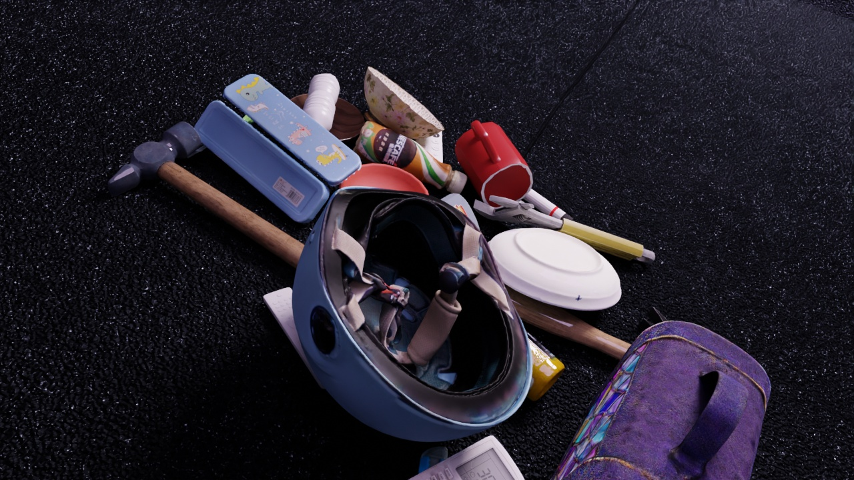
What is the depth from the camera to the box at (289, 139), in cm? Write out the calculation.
Edges: (209, 104), (326, 202)
Real span across the view ≈ 19.7 cm
Span in pixels = √((326 - 209)² + (202 - 104)²) = 153 px
Focal length ≈ 610 px
Depth = focal length × real span / span in pixels = 610 × 19.7 / 153 = 78.5 cm
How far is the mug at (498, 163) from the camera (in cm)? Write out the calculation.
Edges: (472, 121), (520, 199)
Real span across the view ≈ 13.1 cm
Span in pixels = √((520 - 472)² + (199 - 121)²) = 92 px
Depth = focal length × real span / span in pixels = 610 × 13.1 / 92 = 86.9 cm
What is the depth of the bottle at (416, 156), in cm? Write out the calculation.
Edges: (359, 135), (465, 184)
Real span across the view ≈ 16.8 cm
Span in pixels = √((465 - 359)² + (184 - 135)²) = 117 px
Depth = focal length × real span / span in pixels = 610 × 16.8 / 117 = 87.6 cm
